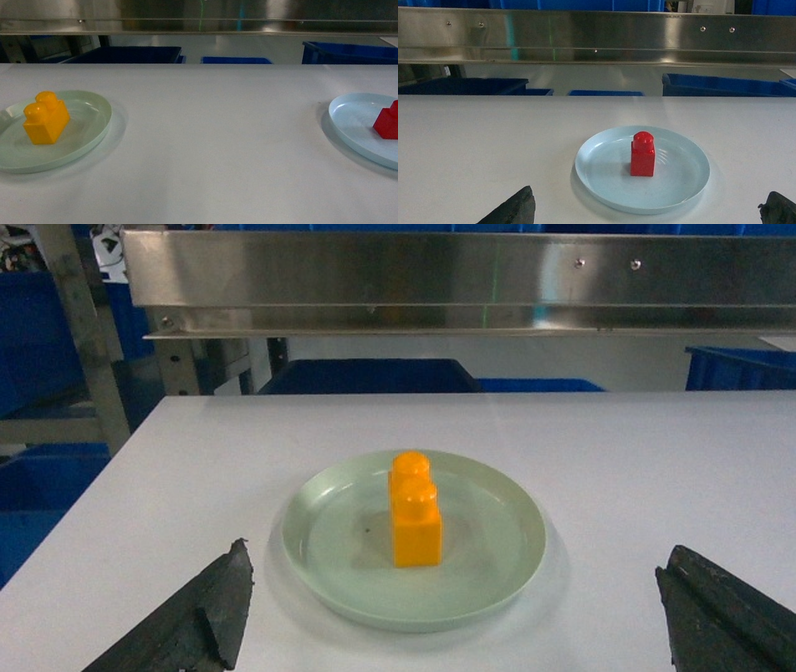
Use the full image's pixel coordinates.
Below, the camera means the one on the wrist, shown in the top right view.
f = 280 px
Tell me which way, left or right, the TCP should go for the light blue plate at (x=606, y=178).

left

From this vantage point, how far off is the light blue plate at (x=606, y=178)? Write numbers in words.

fourteen inches

